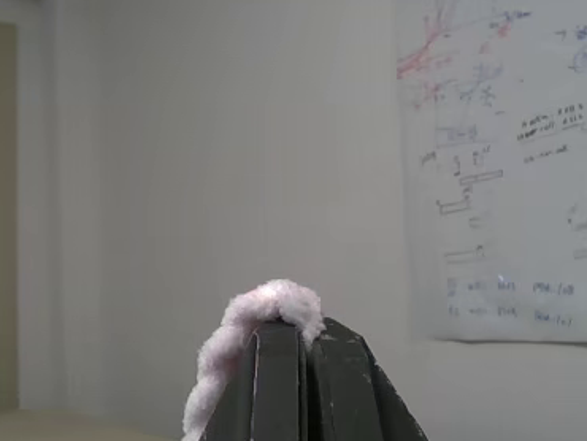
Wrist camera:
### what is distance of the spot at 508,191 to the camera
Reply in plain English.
I'd say 1.33 m.

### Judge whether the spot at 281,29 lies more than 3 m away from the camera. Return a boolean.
False

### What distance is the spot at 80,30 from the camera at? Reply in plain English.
I'd estimate 2.42 m.

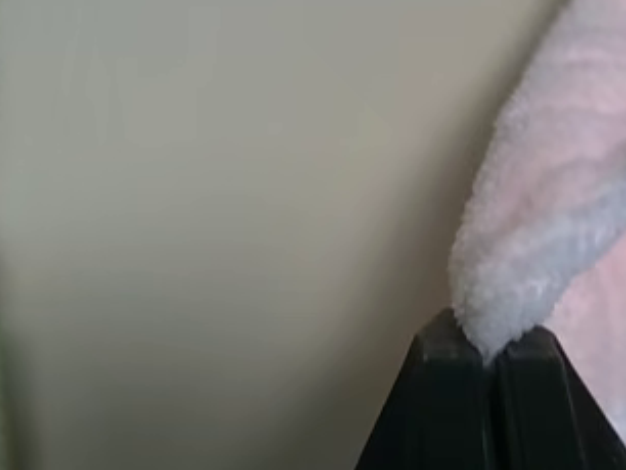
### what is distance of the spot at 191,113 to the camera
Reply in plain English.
I'd say 0.18 m.

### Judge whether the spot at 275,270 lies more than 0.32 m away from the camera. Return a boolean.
False

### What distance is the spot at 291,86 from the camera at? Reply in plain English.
I'd estimate 0.18 m.

